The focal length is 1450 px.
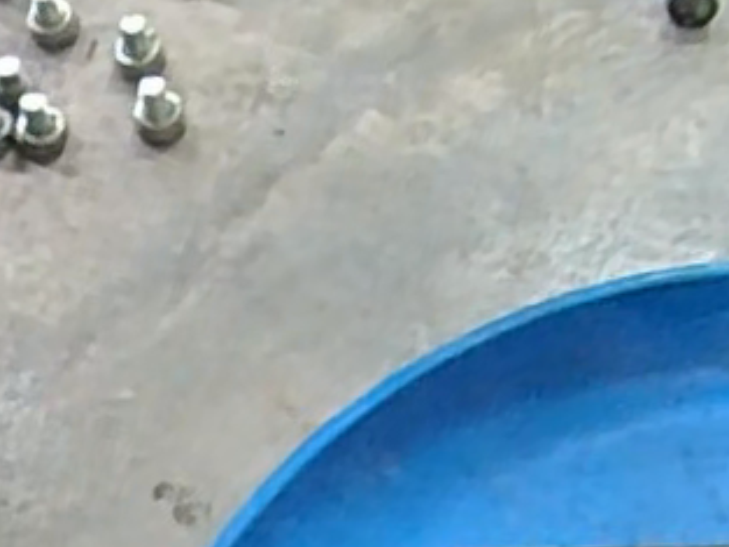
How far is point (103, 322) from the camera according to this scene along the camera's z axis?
37.7 cm

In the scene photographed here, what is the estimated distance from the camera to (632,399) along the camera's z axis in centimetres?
34.1

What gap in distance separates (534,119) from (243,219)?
87 millimetres

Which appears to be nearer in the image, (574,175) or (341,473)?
(341,473)

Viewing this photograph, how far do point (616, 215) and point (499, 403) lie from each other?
8.1 centimetres

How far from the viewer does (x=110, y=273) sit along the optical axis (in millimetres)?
384

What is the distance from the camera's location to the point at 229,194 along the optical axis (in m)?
0.399

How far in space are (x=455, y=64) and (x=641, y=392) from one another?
125mm

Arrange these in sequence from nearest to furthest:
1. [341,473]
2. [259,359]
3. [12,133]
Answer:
[341,473]
[259,359]
[12,133]

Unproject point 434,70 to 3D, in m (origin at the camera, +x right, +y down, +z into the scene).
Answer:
(0.020, -0.058, 0.419)

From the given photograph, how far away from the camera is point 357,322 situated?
37.4 centimetres

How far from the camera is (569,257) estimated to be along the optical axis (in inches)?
15.12

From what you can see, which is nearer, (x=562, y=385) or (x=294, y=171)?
(x=562, y=385)

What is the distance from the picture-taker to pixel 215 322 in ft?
1.231

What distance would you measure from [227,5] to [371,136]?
0.221ft

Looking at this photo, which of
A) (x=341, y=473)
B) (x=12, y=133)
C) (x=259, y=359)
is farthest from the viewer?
(x=12, y=133)

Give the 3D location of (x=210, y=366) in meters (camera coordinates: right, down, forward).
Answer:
(-0.039, 0.024, 0.368)

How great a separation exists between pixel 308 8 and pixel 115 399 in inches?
5.54

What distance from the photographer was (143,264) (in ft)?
1.264

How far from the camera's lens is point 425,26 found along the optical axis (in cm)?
42.9

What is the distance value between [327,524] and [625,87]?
165mm

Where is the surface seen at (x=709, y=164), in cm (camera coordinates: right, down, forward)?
(9.4, -3.0, 40.1)

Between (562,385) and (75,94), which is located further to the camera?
(75,94)
